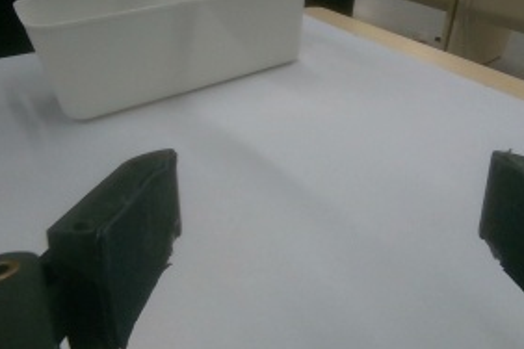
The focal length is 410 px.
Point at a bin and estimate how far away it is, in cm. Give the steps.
Position in the image: (170, 34)
Edges: (41, 59), (299, 24)
Apparent size = sqrt((299 - 41)**2 + (59 - 24)**2) = 260 px
Real size ~ 25.2 cm
Depth = focal length * real size / apparent size = 410 * 25.2 / 260 = 39.7 cm
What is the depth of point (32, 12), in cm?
37.4
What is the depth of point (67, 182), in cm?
30.1
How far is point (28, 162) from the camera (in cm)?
32.1
